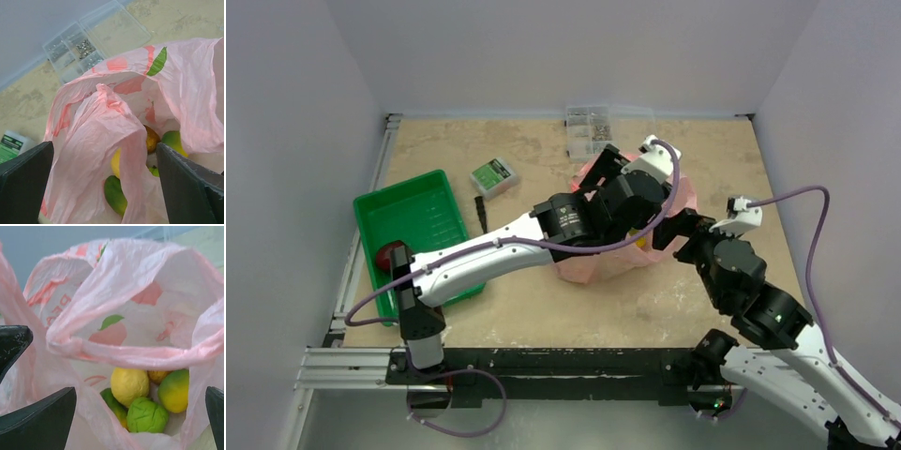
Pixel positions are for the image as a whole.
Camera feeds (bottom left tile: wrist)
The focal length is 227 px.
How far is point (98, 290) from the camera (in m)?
0.158
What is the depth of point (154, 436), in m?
0.349
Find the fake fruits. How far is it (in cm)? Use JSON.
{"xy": [129, 386], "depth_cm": 39.1}
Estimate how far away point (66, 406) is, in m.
0.129
